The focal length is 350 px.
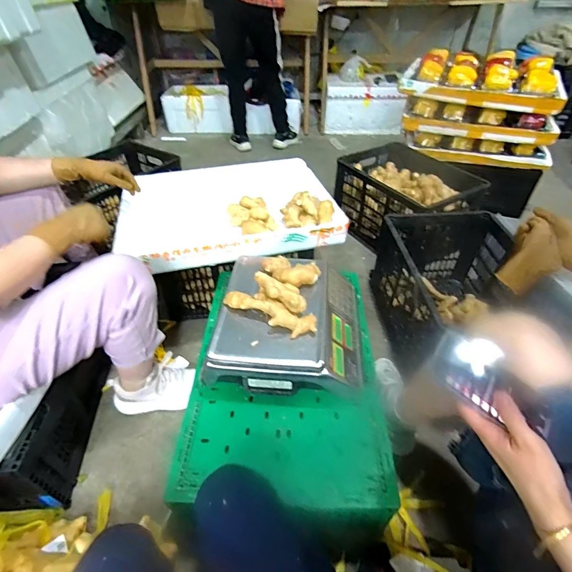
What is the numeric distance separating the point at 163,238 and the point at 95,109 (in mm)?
1255

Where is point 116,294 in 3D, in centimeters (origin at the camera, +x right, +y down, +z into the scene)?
(-30.1, 1.5, 61.7)

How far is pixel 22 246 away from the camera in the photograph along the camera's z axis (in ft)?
1.868

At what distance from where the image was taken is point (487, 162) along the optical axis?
157.8 cm

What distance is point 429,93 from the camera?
1.477 m

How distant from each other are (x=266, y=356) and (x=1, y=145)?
124.8cm

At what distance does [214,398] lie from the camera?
2.359 ft

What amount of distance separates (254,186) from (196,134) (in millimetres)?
1554

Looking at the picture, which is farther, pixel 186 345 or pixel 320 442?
pixel 186 345

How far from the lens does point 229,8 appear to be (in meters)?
1.905

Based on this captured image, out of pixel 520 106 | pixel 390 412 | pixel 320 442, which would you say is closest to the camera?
pixel 320 442

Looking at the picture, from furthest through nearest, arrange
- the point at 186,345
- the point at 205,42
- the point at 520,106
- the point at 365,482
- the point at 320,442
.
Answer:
the point at 205,42
the point at 520,106
the point at 186,345
the point at 320,442
the point at 365,482

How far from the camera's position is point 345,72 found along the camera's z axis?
2.368 metres

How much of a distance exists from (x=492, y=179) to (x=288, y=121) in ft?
4.275

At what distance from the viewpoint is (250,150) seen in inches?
87.86

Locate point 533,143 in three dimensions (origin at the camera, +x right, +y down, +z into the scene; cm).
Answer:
(102.2, -58.5, 143.0)

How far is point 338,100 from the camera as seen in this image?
7.661 ft

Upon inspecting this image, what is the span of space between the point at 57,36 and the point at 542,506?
7.065 feet

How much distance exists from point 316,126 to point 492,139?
4.336 ft

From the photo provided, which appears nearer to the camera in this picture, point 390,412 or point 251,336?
point 251,336

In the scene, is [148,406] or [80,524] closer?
[80,524]

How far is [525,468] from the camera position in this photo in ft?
1.145

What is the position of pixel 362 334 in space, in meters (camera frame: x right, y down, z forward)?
(0.184, 0.117, 0.832)
